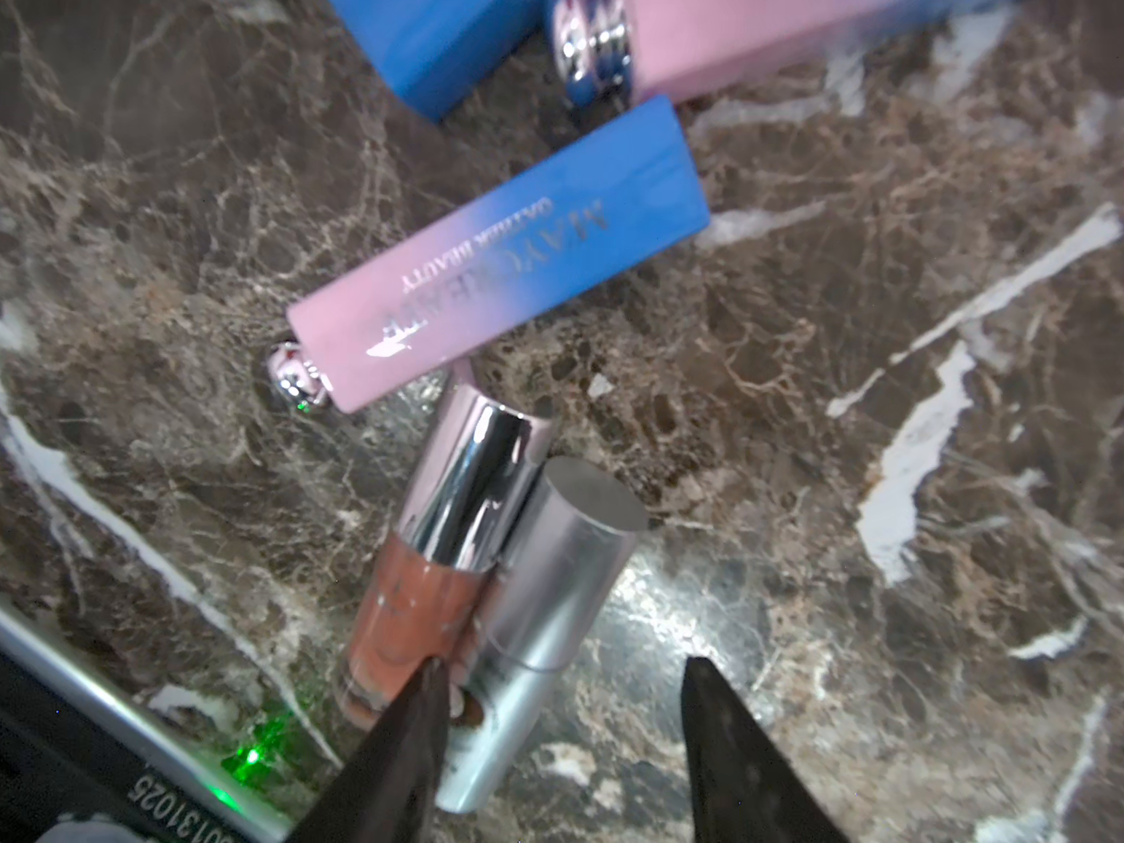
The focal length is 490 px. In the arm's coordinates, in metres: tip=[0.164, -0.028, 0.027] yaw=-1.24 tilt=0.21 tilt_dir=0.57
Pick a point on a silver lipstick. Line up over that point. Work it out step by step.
Silver lipstick: pixel (555, 566)
Going straight down, the gripper lands at: (566, 676)
Gap right in the image ≈ -0.002 m
Gap up in the image ≈ 0.024 m
Image right, in the arm's axes = (cos(yaw), sin(yaw)) = (cos(-1.24), sin(-1.24)) = (0.325, -0.946)
Image up, in the arm's axes = (-sin(yaw), cos(yaw)) = (0.946, 0.325)
Move = gap right · image right + gap up · image up = -0.002 · (0.325, -0.946) + 0.024 · (0.946, 0.325) = (0.022, 0.010) m
New position = tip + move = (0.164, -0.028) + (0.022, 0.010) = (0.186, -0.018) m
Distance to move = √(0.022² + 0.010²) = 0.024 m
Lined up already (within 0.02 m)? 0.024 ≥ 0.02, so no
